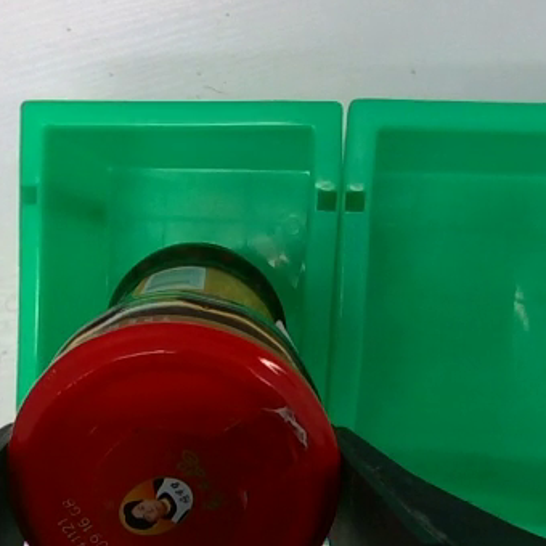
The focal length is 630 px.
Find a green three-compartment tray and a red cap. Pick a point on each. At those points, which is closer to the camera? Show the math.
Green three-compartment tray: at (492, 275), depth ≈ 28.6 cm
Red cap: at (174, 460), depth ≈ 11.7 cm
Compare the depths: 11.7 < 28.6
Closer: red cap
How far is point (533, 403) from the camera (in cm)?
28.9
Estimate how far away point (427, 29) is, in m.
0.28
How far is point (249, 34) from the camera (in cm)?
29.4
